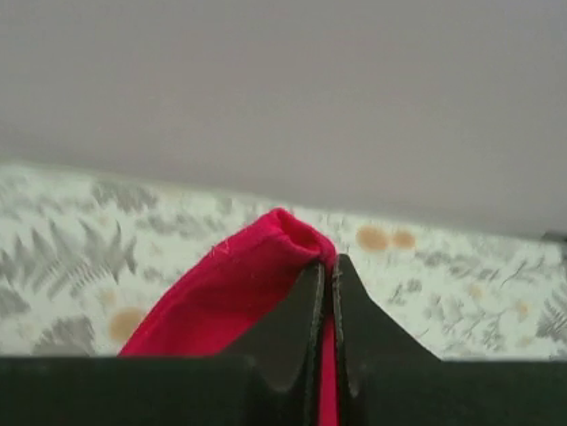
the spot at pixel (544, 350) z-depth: 0.578 metres.
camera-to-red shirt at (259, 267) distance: 0.138 metres.
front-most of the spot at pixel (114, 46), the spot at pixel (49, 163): The spot at pixel (114, 46).
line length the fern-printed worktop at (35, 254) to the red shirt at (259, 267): 0.528 metres.
